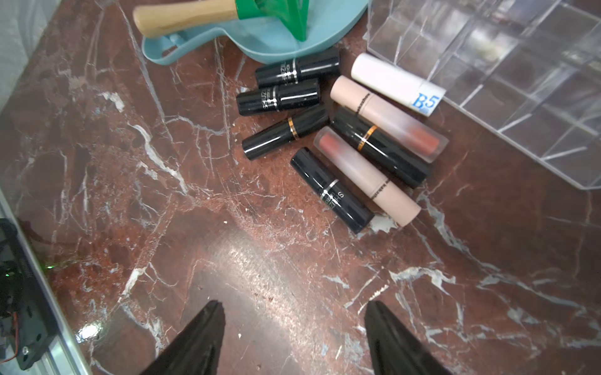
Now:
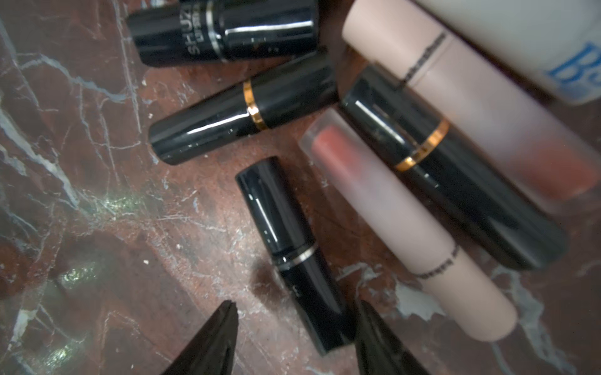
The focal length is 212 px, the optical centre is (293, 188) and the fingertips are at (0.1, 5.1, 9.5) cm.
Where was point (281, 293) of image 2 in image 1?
[306, 229]
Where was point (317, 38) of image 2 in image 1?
[319, 99]
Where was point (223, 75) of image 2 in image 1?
[275, 118]
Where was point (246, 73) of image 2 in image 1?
[287, 115]
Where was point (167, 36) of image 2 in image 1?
[254, 101]
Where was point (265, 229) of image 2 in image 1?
[310, 178]
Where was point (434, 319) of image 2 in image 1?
[391, 231]
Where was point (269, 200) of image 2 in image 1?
[308, 165]
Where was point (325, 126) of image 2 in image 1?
[324, 133]
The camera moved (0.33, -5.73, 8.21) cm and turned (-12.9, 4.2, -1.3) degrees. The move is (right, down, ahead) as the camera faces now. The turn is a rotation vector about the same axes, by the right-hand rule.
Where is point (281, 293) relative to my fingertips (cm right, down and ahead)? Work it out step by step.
Match in image 1: (306, 229)
Lens distortion: small
Without the rotation = (306, 229) rotated by (12.9, -4.2, 1.3) degrees = (290, 181)
Shift in y = 181 - 293 = -112 px
Pixels from centre = 181 - 188 = -7 px
Depth = (focal length * move down - pixels from centre * move ahead) / shift = (212 * (-5.73) - (-7) * 8.21) / (-112) = (-1214.76 - (-57.47)) / (-112) = -1157.29 / (-112) = 10.3 cm
Right of the camera ~ -0.6 cm
Down from the camera ~ 4.8 cm
From the fingertips = (right, down, depth) - fingertips = (-0.6, 4.8, 10.3) - (0.1, 5.1, 9.5) = (-0.7, -0.3, 0.8) cm
Between the fingers? maybe
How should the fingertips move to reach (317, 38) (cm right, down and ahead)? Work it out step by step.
Match in image 1: (319, 99)
Lens distortion: small
Without the rotation = (319, 99) rotated by (12.9, -4.2, 1.3) degrees = (309, 37)
Shift in x = 309 - 317 = -8 px, too small to triangulate
Depth by eye ~ 7.5 cm
Right of the camera ~ 0.9 cm
Down from the camera ~ -5.0 cm
From the fingertips = (right, down, depth) - fingertips = (0.9, -5.0, 7.5) - (0.1, 5.1, 9.5) = (0.8, -10.1, -2.0) cm
Between the fingers? no
